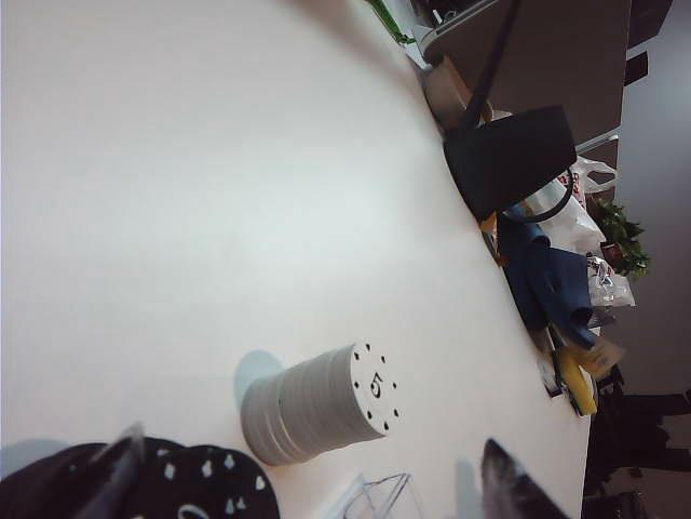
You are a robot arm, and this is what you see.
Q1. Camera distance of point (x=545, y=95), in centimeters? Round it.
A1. ~110 centimeters

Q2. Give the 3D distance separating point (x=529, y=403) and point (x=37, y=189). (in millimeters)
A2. ~595 millimeters

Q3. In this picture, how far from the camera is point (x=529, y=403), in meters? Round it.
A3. ~0.62 meters

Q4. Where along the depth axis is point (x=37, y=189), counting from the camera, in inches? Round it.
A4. ~6 inches

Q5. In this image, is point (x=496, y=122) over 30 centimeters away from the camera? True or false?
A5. true

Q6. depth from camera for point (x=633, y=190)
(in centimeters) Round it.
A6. ~364 centimeters

